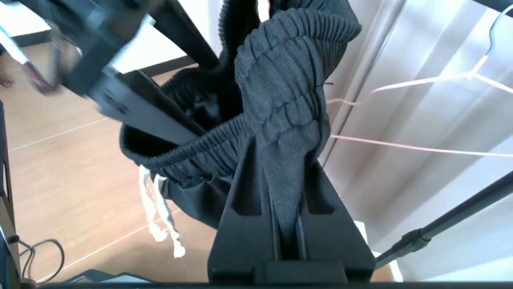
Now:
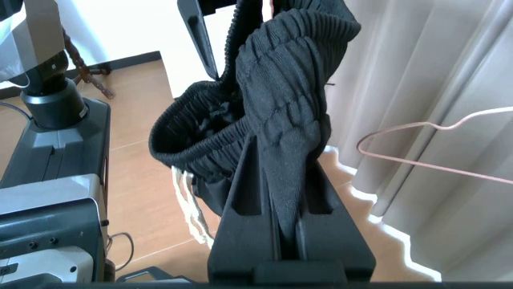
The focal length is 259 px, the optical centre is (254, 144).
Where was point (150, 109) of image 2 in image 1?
[65, 96]
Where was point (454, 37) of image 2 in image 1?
[365, 17]
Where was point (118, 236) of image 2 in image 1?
[42, 244]
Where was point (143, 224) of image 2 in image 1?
[72, 226]
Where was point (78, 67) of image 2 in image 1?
out of view
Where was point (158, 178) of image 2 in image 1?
[85, 173]
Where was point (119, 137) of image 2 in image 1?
[27, 132]
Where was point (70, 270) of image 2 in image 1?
out of view
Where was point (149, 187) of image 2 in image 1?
[75, 185]
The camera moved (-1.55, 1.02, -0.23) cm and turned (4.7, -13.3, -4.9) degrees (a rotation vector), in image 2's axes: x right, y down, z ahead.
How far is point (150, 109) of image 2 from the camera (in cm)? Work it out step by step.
In image 1: (65, 96)
Lens distortion: small
With the camera's turn undone = (65, 96) rotated by (-4.7, 13.3, 4.9) degrees = (150, 111)
Disparity in y = 111 - 109 = 2 px, too small to triangulate
Depth ≈ 198.5 cm
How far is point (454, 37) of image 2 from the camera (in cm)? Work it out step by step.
In image 1: (365, 17)
Lens distortion: small
With the camera's turn undone = (365, 17) rotated by (-4.7, 13.3, 4.9) degrees = (451, 40)
Disparity in x = 451 - 454 = -3 px, too small to triangulate
Depth ≈ 73.2 cm
